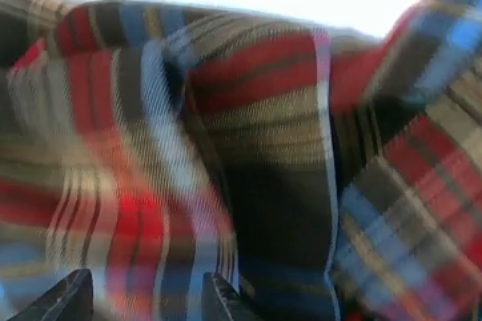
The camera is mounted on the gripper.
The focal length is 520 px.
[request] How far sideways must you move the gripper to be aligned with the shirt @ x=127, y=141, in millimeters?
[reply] left by 6
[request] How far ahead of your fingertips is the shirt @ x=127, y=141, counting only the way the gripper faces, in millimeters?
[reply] 40
